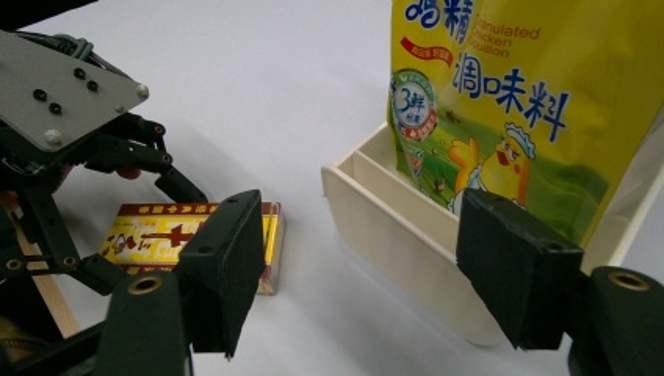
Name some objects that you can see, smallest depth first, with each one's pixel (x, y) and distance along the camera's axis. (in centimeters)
- yellow seasoning bag: [544, 107]; 11.9 cm
- white plastic storage box: [411, 238]; 15.2 cm
- yellow red small box: [141, 237]; 23.1 cm

